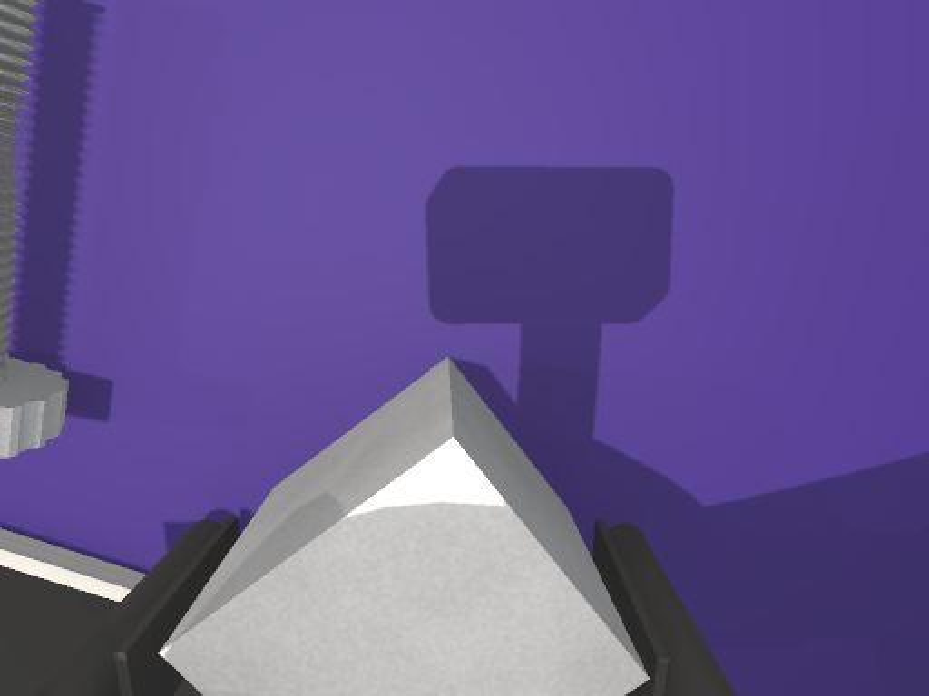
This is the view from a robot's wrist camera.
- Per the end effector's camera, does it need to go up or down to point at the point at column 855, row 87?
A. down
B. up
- B. up
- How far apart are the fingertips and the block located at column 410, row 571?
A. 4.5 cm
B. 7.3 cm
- A. 4.5 cm
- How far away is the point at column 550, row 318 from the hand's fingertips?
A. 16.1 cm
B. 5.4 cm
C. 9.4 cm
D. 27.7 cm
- B. 5.4 cm
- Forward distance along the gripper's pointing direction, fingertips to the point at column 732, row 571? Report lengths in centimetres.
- 0.8 cm
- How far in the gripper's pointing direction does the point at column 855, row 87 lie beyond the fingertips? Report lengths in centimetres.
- 1.1 cm
